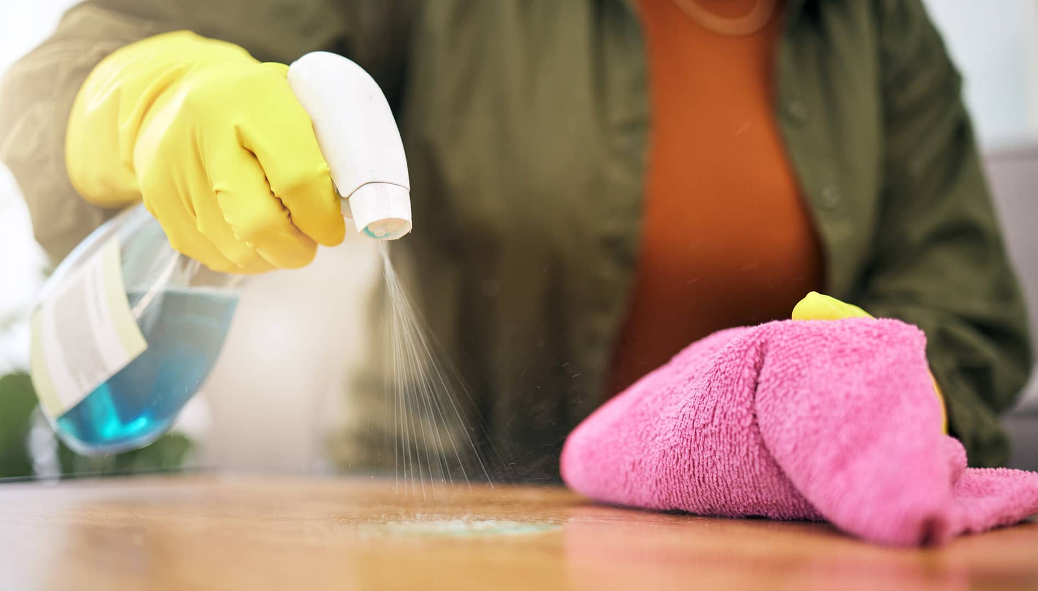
the white spray nozzle at (357,141) breadth (centimeters): 3.6
the bottle label at (83,333) width (centimeters): 6.2
width of the bottle cap at (381,210) in scene (centimeters): 3.1
true length of the white spray nozzle at (357,141) (centimeters): 9.4
breadth of the yellow rubber glove at (205,151) (centimeters): 9.7
the clear plastic bottle at (179,304) width (centimeters): 8.5
true distance the white spray nozzle at (357,141) to the bottle label at (83,333) (centimeters): 20.5
